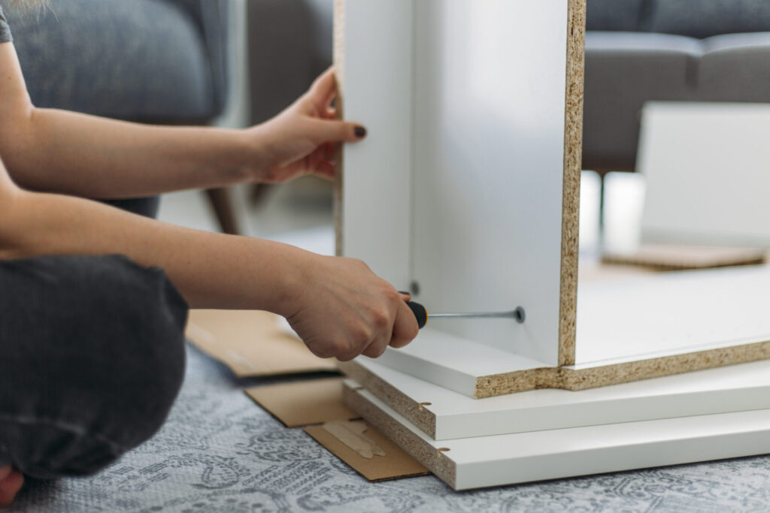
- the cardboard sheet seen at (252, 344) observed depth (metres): 1.34
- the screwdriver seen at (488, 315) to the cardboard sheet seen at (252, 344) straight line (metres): 0.37
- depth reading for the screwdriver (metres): 1.08
